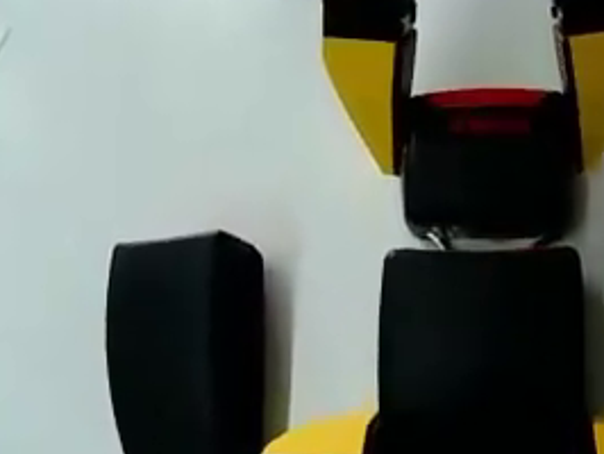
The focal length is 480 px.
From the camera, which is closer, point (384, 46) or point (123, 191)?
point (384, 46)

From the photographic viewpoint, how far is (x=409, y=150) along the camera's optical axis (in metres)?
0.14

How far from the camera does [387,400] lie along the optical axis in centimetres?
10.7

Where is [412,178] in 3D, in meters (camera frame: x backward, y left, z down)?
(-0.133, -0.031, -0.014)

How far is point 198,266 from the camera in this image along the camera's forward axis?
0.466 feet

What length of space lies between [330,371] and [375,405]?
17 mm

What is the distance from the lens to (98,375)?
0.18 meters

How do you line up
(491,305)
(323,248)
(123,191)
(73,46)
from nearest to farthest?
(491,305)
(323,248)
(123,191)
(73,46)

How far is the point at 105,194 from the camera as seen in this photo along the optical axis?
0.711 ft

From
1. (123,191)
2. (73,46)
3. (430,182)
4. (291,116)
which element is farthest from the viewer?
(73,46)

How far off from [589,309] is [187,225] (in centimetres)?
14.6

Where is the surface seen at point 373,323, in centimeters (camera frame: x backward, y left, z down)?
(-14.4, -2.1, 2.9)

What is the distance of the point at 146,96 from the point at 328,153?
115 millimetres

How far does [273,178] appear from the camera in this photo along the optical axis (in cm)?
18.0

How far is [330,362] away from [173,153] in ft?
0.38

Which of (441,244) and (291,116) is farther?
(291,116)

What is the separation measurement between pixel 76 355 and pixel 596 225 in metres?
0.21

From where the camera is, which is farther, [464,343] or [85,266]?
[85,266]

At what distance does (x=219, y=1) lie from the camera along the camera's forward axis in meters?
0.24

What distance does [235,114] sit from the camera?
0.661 ft

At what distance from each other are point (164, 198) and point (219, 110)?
4.4 centimetres

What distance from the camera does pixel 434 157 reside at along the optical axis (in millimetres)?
130

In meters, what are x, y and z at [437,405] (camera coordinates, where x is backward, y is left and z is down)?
(-0.101, -0.028, 0.041)
